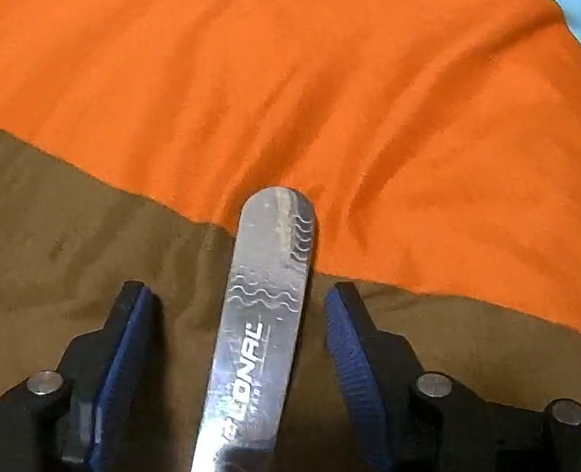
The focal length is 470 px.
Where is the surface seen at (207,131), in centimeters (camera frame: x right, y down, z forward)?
(-2.7, -3.4, 14.8)

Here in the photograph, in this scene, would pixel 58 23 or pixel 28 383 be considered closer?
pixel 28 383

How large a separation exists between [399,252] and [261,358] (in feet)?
0.165

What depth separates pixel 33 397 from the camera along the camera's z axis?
69mm

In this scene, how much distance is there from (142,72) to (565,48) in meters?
0.188

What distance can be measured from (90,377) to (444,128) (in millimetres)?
132

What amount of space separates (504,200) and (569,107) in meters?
0.063

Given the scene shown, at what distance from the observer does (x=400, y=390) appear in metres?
0.083

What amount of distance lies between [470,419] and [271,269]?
0.216 ft

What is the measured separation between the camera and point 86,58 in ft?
0.537

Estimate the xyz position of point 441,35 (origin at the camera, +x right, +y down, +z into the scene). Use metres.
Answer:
(0.062, -0.077, 0.167)

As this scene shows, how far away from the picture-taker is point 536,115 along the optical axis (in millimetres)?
157

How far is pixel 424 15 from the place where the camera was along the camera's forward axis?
6.83 inches

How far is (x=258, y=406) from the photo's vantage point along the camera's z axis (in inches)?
4.20

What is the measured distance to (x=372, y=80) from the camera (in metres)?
0.160

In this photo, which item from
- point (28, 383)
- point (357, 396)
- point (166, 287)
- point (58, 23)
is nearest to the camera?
point (28, 383)

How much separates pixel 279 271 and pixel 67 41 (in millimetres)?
136

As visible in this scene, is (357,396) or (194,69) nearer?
(357,396)

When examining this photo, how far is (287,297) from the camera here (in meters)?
0.119

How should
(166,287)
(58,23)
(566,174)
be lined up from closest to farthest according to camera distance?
1. (166,287)
2. (566,174)
3. (58,23)

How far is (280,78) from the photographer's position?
16.0cm

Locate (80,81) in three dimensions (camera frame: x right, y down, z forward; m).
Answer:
(-0.079, -0.057, 0.158)

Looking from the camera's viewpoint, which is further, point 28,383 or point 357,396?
point 357,396
